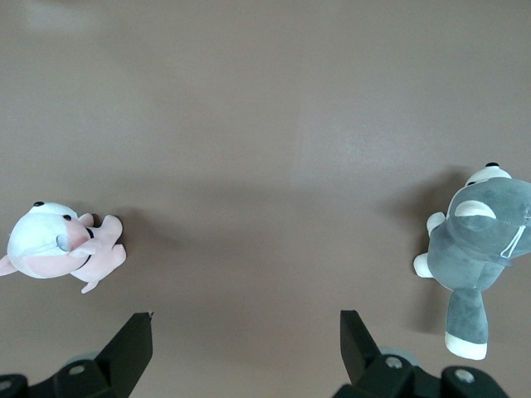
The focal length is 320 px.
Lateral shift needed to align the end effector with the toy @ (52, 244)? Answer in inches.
left: 11.4 inches
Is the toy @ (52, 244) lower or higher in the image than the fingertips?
higher
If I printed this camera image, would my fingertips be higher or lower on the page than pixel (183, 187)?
lower
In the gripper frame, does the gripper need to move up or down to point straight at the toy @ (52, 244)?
down
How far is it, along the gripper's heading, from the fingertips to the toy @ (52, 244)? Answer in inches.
11.2 inches
